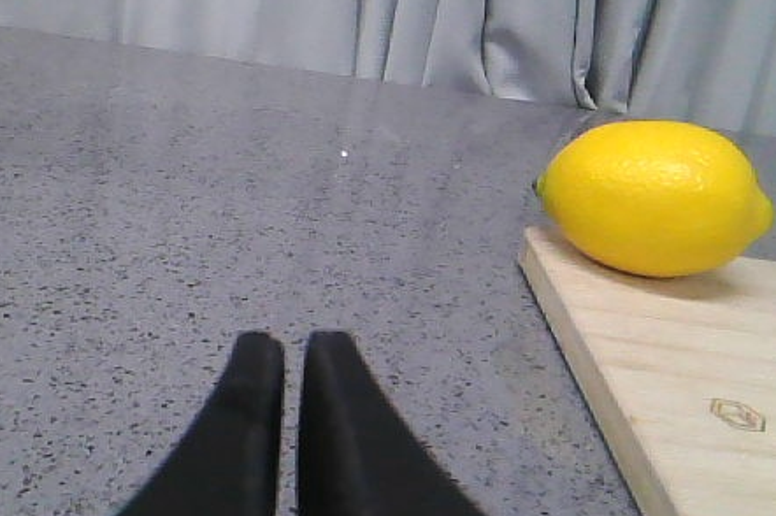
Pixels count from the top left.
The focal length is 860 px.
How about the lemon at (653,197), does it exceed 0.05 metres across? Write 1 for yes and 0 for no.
1
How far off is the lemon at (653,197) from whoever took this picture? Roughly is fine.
13 inches
